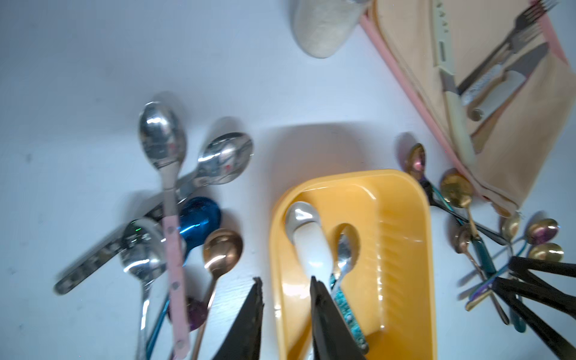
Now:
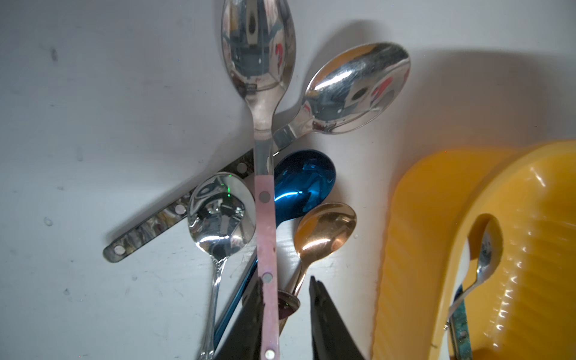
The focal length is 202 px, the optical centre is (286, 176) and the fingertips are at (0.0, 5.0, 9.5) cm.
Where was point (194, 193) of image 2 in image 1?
[123, 233]
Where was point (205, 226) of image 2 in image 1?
[130, 255]
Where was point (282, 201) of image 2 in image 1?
[186, 233]
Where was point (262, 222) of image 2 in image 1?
[169, 247]
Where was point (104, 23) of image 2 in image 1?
[64, 135]
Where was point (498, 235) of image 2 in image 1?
[352, 236]
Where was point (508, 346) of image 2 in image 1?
[388, 323]
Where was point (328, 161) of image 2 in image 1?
[214, 202]
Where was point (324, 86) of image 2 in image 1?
[207, 158]
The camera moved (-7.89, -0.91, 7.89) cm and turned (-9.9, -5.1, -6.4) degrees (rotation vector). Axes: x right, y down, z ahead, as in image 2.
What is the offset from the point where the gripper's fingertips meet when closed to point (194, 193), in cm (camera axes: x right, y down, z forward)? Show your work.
Match in image 1: (123, 233)
Lens distortion: small
Without the rotation = (123, 233) rotated by (9.9, 5.1, 6.4) degrees = (151, 179)
Shift in x = 151 - 194 = -43 px
Pixels from centre = 151 - 286 = -135 px
Depth = (focal length * move right - pixels from centre * move ahead) / shift = (202 * (-7.89) - (-135) * 7.89) / (-43) = (-1593.78 - (-1065.15)) / (-43) = -528.63 / (-43) = 12.3 cm
Right of the camera = (x - centre x) * depth / focal length = (194 - 286) * 12.3 / 202 = -5.6 cm
Down from the camera = (y - centre y) * depth / focal length = (193 - 176) * 12.3 / 202 = 1.0 cm
From the fingertips = (right, down, depth) - fingertips = (-5.6, 1.0, 12.3) - (0.0, 5.0, 9.5) = (-5.6, -4.0, 2.8) cm
Between the fingers? no
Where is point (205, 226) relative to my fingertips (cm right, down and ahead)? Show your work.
Match in image 1: (130, 255)
Lens distortion: small
Without the rotation = (130, 255) rotated by (9.9, 5.1, 6.4) degrees = (157, 199)
Shift in x = 157 - 205 = -48 px
Pixels from centre = 157 - 286 = -129 px
Depth = (focal length * move right - pixels from centre * move ahead) / shift = (202 * (-7.89) - (-129) * 7.89) / (-48) = (-1593.78 - (-1017.81)) / (-48) = -575.97 / (-48) = 12.0 cm
Right of the camera ≈ -4.8 cm
Down from the camera ≈ 2.7 cm
From the fingertips = (right, down, depth) - fingertips = (-4.8, 2.7, 12.0) - (0.0, 5.0, 9.5) = (-4.8, -2.3, 2.5) cm
Between the fingers? no
